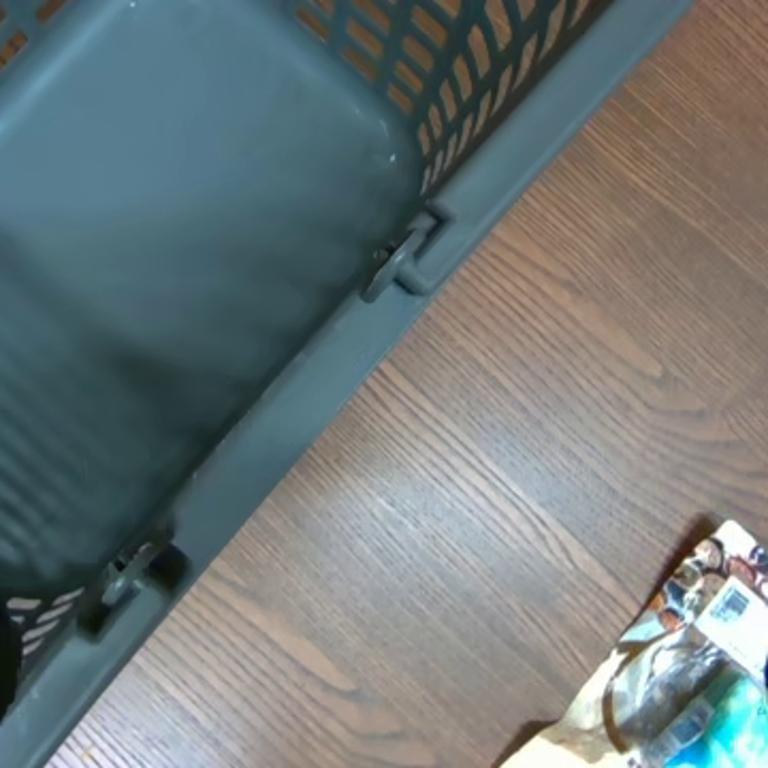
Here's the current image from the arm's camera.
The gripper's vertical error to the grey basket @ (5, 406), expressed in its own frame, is 11 cm down.
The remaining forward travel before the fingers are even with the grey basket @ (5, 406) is 28 cm.
